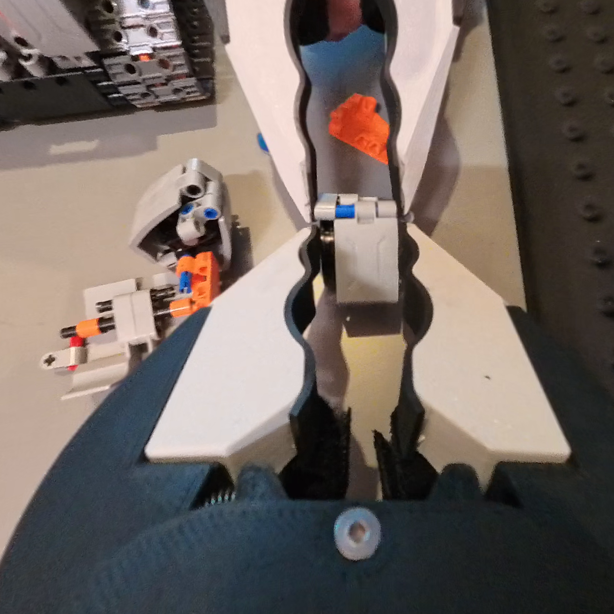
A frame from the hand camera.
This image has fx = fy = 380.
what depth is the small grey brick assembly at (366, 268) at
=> 141 mm
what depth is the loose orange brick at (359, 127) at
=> 198 mm
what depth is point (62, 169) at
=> 222 mm
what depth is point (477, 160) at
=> 188 mm
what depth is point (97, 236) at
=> 209 mm
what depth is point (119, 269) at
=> 202 mm
